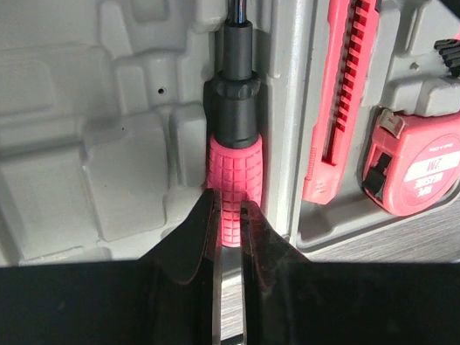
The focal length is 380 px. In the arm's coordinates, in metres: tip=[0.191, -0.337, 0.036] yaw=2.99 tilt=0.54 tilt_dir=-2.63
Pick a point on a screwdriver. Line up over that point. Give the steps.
Screwdriver: pixel (236, 143)
Spot straight below the gripper: (220, 190)
Offset right in the image: about 0.002 m
Offset up in the image: about 0.029 m
Image right, in the arm's axes = (cos(yaw), sin(yaw)) = (cos(2.99), sin(2.99)) = (-0.989, 0.151)
Image up, in the arm's axes = (-sin(yaw), cos(yaw)) = (-0.151, -0.989)
Move = offset right * image right + offset up * image up = 0.002 * (-0.989, 0.151) + 0.029 * (-0.151, -0.989) = (-0.006, -0.028) m
Target = tip + move = (0.191, -0.337) + (-0.006, -0.028) = (0.185, -0.365) m
Length of the move = sqrt((-0.006)^2 + (-0.028)^2) = 0.029 m
Lined up to begin with (within 0.02 m)? 0.029 >= 0.02, so no
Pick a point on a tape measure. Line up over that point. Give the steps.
Tape measure: pixel (421, 146)
Spot straight below the gripper: (220, 190)
Offset right in the image: about 0.097 m
Offset up in the image: about 0.006 m
Image right, in the arm's axes = (cos(yaw), sin(yaw)) = (cos(2.99), sin(2.99)) = (-0.989, 0.151)
Image up, in the arm's axes = (-sin(yaw), cos(yaw)) = (-0.151, -0.989)
Move = offset right * image right + offset up * image up = 0.097 * (-0.989, 0.151) + 0.006 * (-0.151, -0.989) = (-0.097, 0.009) m
Target = tip + move = (0.191, -0.337) + (-0.097, 0.009) = (0.094, -0.328) m
Length of the move = sqrt((-0.097)^2 + 0.009^2) = 0.097 m
Lined up to begin with (within 0.02 m)? 0.097 >= 0.02, so no
